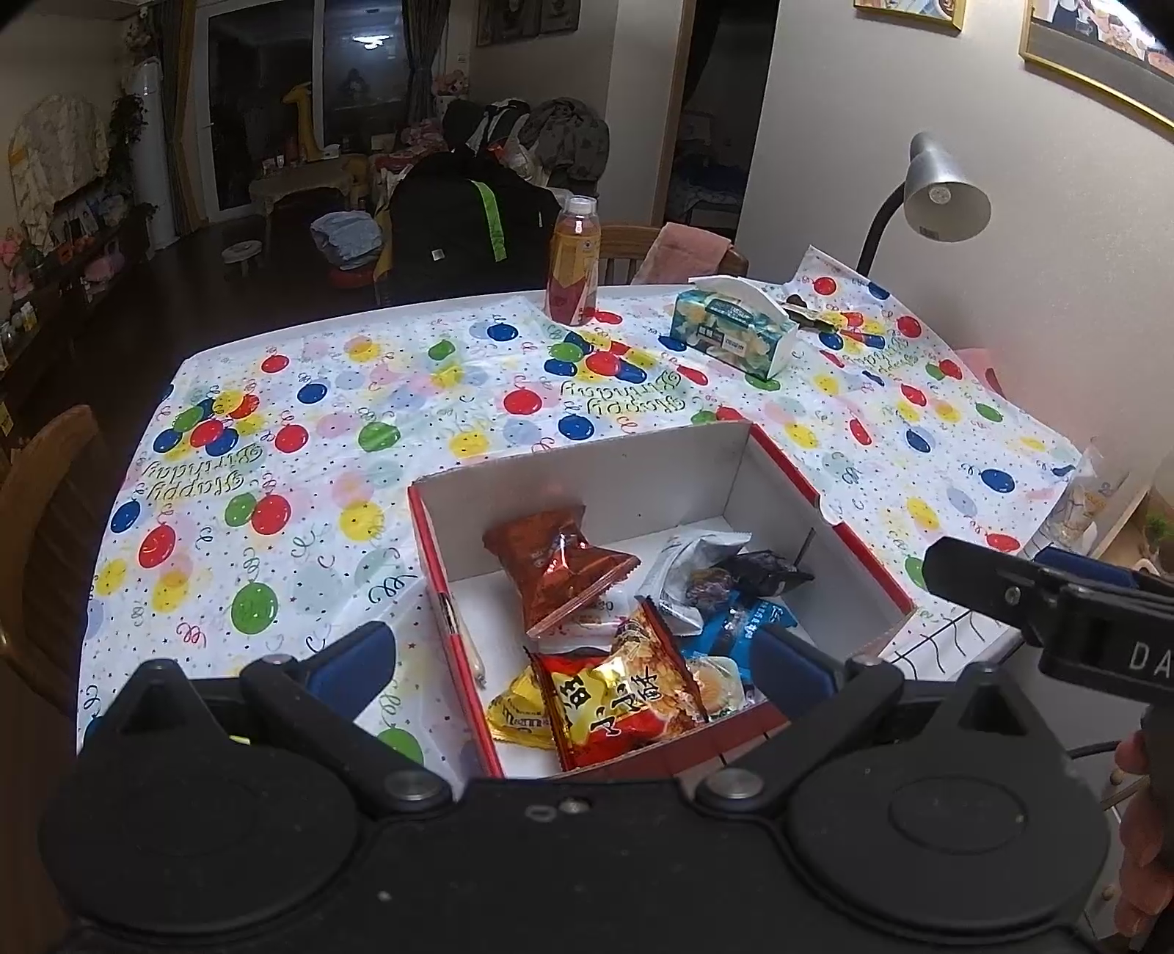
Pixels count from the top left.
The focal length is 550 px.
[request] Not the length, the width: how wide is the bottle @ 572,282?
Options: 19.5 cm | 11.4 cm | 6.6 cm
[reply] 6.6 cm
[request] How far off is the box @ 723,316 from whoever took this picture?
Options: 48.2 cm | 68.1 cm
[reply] 68.1 cm
